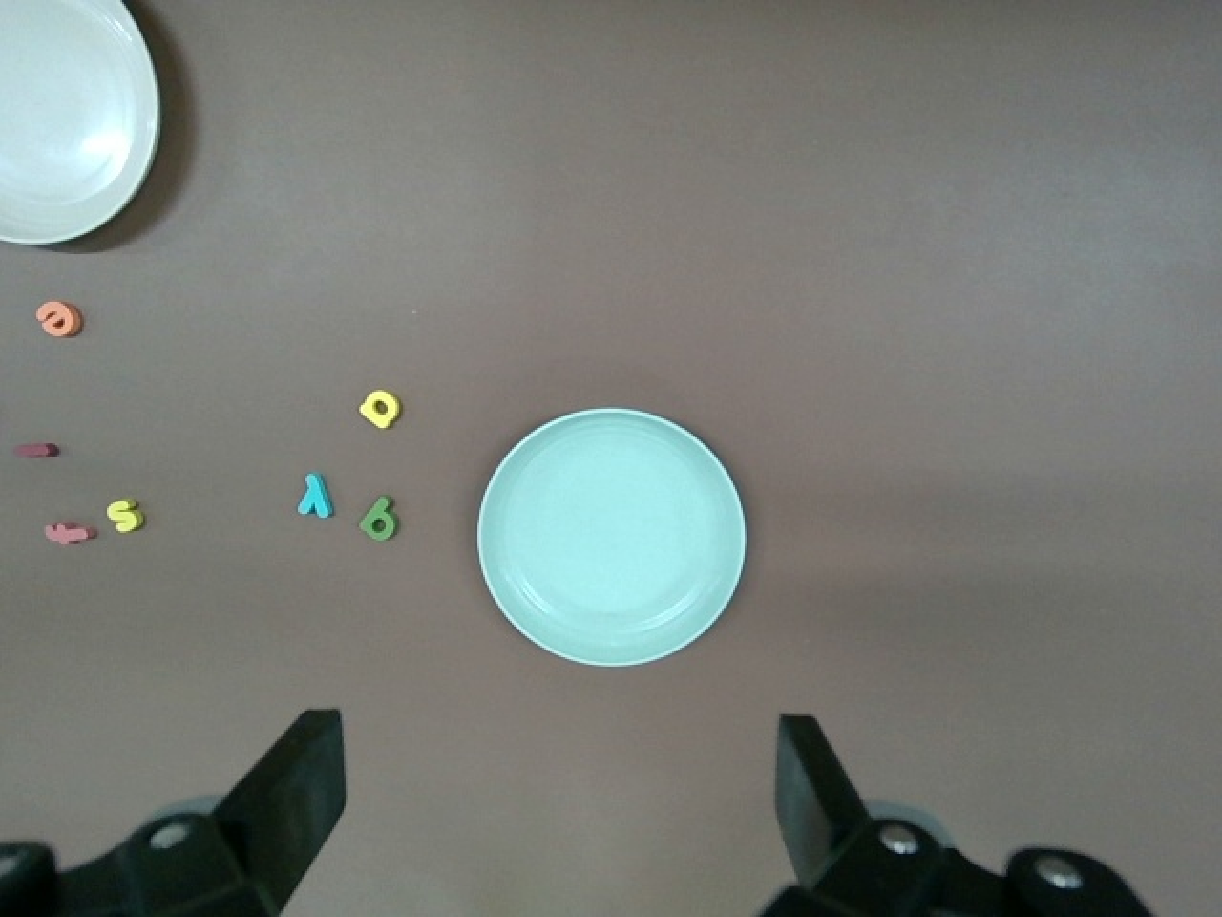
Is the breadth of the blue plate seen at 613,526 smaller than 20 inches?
yes
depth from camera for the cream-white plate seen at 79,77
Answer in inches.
About 20.1 inches.
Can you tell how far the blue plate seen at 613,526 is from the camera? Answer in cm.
I'd say 56.7 centimeters.
